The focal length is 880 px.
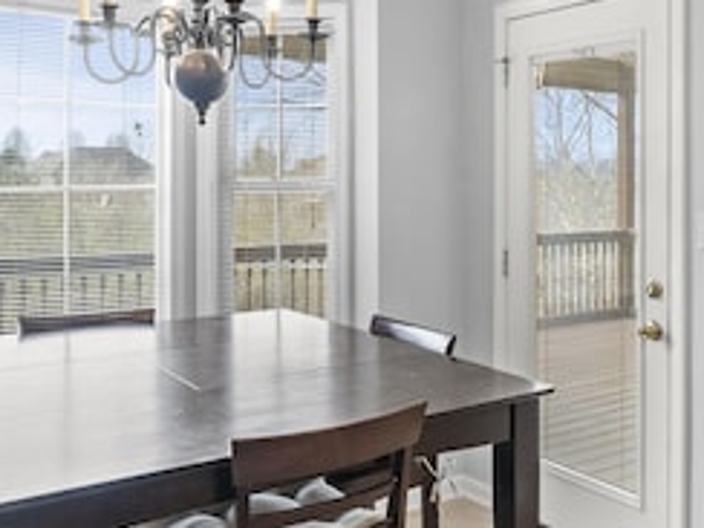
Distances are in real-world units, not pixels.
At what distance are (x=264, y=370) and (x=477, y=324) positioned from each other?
5.57ft

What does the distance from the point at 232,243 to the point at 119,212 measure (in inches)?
19.5

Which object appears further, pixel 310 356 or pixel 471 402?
pixel 310 356

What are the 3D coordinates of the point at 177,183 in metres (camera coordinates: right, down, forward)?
(-0.75, -0.36, 3.87)

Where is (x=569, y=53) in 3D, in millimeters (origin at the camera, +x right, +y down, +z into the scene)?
(852, -824, 3299)

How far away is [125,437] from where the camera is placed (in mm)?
1858

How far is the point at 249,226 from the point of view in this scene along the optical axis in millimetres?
3954

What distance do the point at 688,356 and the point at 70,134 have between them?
2578 mm

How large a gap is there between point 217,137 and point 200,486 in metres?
2.39

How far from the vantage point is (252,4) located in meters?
3.92

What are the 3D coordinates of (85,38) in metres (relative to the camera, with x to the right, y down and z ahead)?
(-0.65, -0.56, 2.16)

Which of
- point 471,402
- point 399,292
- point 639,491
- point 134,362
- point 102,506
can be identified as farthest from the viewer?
point 399,292

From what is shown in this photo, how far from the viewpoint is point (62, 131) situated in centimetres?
369

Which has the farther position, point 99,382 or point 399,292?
point 399,292

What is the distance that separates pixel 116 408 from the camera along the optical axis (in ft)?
6.79

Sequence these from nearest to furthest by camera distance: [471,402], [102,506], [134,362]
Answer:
1. [102,506]
2. [471,402]
3. [134,362]

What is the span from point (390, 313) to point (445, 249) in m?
0.39

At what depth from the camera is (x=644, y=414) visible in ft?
10.3

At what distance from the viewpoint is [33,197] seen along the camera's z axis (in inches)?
144

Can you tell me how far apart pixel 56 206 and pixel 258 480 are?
2379 millimetres

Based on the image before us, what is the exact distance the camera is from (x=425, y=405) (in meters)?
1.89

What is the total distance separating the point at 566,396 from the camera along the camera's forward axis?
349cm
